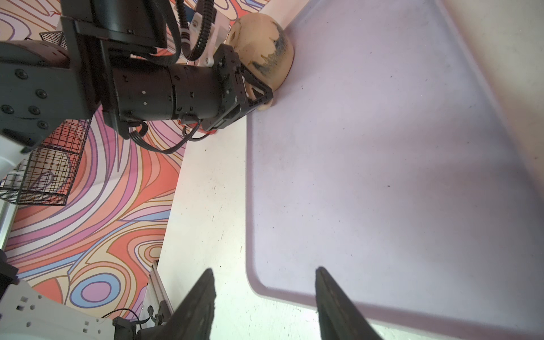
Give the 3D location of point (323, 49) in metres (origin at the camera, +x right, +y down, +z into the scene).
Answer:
(0.084, -0.151, 0.255)

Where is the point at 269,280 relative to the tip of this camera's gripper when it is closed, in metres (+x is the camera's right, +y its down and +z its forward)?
(0.012, 0.083, 0.150)

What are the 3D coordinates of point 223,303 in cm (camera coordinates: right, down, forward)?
(-6.1, 20.6, 31.3)

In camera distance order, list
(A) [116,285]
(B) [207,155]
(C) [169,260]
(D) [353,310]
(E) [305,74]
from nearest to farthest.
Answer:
(D) [353,310] → (E) [305,74] → (B) [207,155] → (C) [169,260] → (A) [116,285]

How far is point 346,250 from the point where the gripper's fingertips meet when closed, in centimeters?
11.8

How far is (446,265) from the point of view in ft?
0.416

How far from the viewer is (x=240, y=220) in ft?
1.068

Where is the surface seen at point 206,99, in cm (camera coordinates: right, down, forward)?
(-6.3, -7.5, 21.7)

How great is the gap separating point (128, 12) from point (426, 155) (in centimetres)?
25.5

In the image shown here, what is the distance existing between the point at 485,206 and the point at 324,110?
157 millimetres

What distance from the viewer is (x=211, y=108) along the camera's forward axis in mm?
226

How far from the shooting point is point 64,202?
0.467 m

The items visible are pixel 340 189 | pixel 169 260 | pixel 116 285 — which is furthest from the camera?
pixel 116 285

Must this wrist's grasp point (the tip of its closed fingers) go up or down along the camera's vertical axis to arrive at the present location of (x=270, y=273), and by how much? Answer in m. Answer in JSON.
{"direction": "down", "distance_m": 0.075}

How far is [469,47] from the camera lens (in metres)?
0.141

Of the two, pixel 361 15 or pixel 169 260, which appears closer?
pixel 361 15

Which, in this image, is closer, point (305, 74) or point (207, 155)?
point (305, 74)

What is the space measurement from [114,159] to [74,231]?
22.4cm

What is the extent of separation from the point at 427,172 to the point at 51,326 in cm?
49.5

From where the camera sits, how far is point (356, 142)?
7.54 inches

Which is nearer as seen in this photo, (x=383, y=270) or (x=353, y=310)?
(x=353, y=310)

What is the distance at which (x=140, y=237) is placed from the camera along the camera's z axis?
2.181 feet

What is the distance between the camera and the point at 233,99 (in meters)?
0.212

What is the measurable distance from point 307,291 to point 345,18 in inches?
12.03

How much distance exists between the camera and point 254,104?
10.08 inches

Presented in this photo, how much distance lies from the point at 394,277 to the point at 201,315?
0.148m

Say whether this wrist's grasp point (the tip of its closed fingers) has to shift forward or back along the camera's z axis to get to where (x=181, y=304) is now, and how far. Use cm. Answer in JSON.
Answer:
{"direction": "back", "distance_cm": 2.4}
